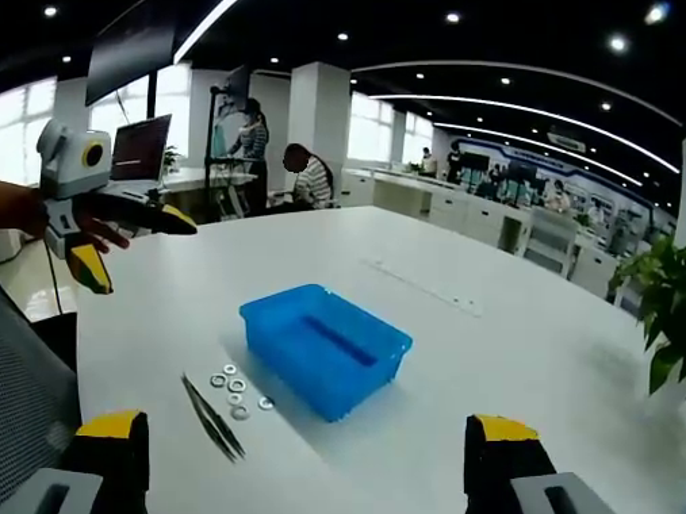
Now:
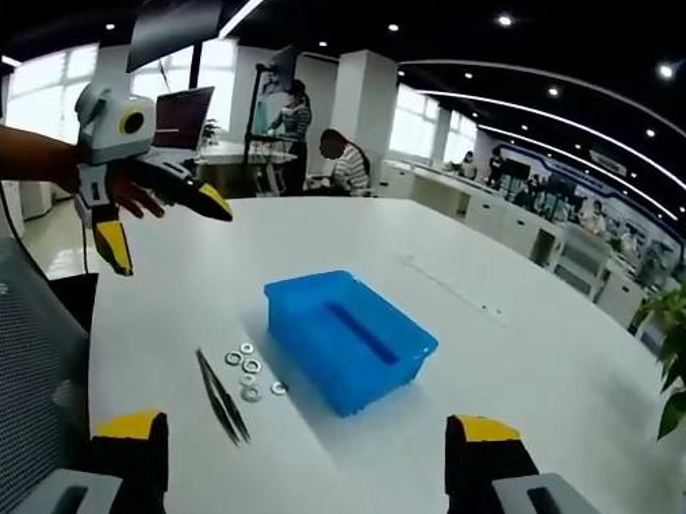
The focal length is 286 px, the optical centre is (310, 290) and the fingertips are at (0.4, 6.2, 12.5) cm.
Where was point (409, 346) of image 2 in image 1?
[385, 347]
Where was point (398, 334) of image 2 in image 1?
[373, 337]
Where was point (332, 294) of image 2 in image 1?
[305, 307]
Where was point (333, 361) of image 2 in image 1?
[314, 371]
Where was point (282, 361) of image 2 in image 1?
[265, 377]
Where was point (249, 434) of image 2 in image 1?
[244, 450]
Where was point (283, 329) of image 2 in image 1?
[262, 346]
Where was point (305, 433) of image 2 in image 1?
[296, 443]
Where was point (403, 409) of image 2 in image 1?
[385, 409]
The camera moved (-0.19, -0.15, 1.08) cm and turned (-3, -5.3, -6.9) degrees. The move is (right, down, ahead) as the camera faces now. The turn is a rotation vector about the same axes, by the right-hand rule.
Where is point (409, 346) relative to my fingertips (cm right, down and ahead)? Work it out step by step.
In image 1: (385, 347)
Lens distortion: small
Corrected for the turn = (385, 347) rotated by (3, 5.3, 6.9) degrees = (406, 343)
Parallax in x = 406 - 409 = -3 px, too small to triangulate
Depth ≈ 29.9 cm
Right of the camera ≈ 10.9 cm
Down from the camera ≈ 6.3 cm
From the fingertips = (right, down, depth) - fingertips = (10.9, 6.3, 29.9) - (0.4, 6.2, 12.5) = (10.5, 0.1, 17.4) cm
If I closed now, would that point be between the fingertips? no
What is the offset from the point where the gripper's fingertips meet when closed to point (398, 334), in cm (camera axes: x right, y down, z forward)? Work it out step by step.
In image 1: (373, 337)
Lens distortion: small
Corrected for the turn = (373, 337) rotated by (3, 5.3, 6.9) degrees = (395, 332)
Parallax in x = 395 - 398 = -3 px, too small to triangulate
Depth ≈ 31.0 cm
Right of the camera ≈ 9.9 cm
Down from the camera ≈ 5.0 cm
From the fingertips = (right, down, depth) - fingertips = (9.9, 5.0, 31.0) - (0.4, 6.2, 12.5) = (9.5, -1.2, 18.5) cm
If I closed now, would that point be between the fingertips? no
